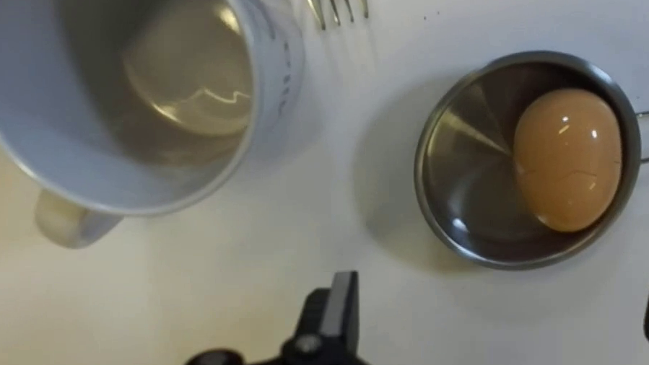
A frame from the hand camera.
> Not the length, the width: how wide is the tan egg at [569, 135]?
The tan egg at [569, 135] is approximately 0.044m in width.
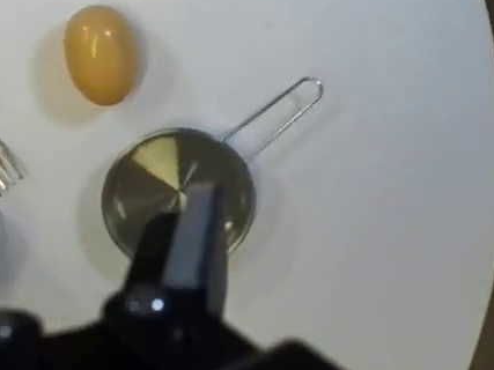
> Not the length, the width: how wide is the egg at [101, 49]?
The egg at [101, 49] is approximately 0.045m in width.
